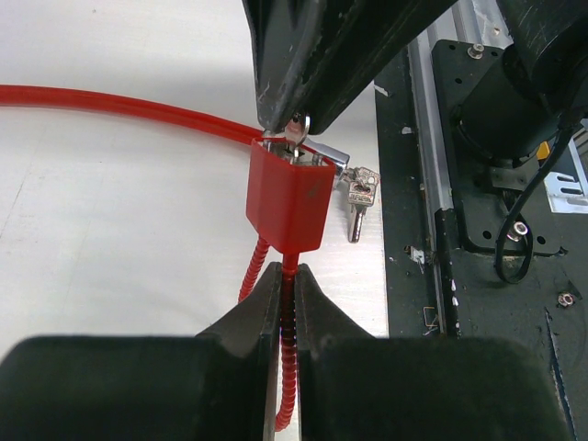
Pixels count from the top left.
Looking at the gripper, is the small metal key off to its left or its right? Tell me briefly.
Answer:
The answer is right.
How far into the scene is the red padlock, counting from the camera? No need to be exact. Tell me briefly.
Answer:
It's about 11 centimeters away.
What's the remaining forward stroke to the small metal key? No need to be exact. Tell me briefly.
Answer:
About 9 centimeters, forward only.
